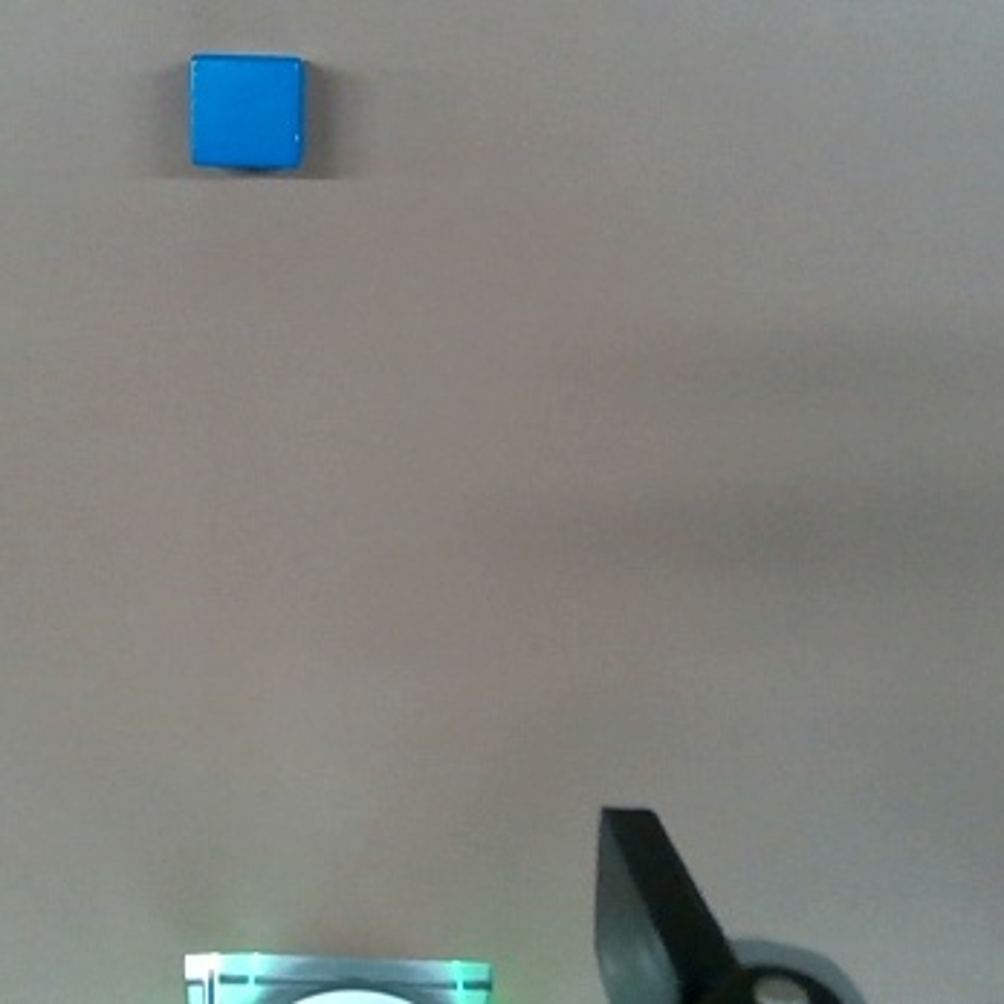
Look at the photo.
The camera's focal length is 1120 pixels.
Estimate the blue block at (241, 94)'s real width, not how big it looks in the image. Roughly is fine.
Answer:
0.05 m
